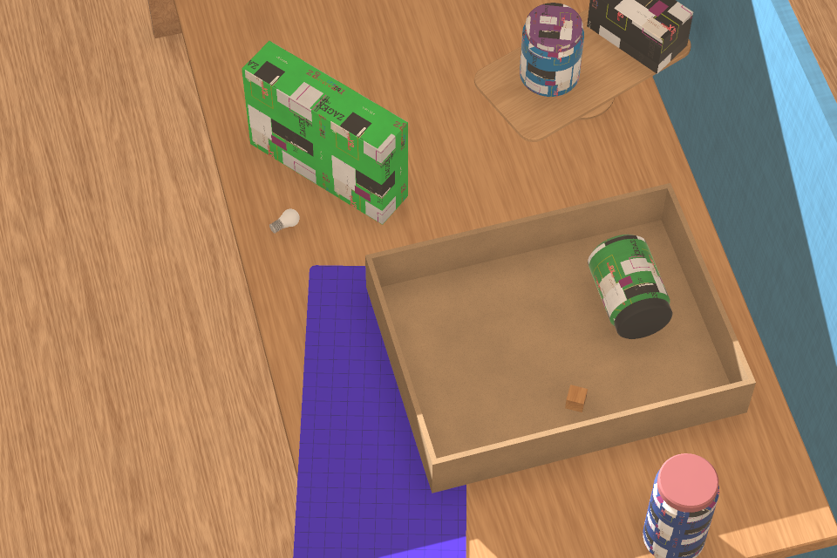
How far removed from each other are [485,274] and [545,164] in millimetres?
194

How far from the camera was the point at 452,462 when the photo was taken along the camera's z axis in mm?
2331

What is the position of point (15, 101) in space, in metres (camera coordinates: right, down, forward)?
(-0.693, -0.305, 3.445)

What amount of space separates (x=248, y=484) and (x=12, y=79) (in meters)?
0.893

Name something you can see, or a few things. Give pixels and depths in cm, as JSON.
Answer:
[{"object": "jar", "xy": [681, 506], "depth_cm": 221.5}]

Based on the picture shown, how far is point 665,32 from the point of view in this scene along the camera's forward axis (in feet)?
8.484

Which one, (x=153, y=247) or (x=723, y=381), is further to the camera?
(x=153, y=247)

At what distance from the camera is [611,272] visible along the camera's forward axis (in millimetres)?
2466

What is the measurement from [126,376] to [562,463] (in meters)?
0.983

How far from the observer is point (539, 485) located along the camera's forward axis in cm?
239.5

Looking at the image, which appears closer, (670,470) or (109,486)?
(670,470)

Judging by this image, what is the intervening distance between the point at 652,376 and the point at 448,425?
0.261 metres

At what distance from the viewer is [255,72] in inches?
99.14

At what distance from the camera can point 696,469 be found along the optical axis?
2.237 metres

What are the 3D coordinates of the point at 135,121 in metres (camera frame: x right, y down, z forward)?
(-0.483, -0.269, 3.423)

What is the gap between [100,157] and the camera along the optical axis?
3.383 m

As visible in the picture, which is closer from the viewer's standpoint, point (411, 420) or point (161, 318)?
point (411, 420)

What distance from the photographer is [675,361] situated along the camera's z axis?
8.134ft
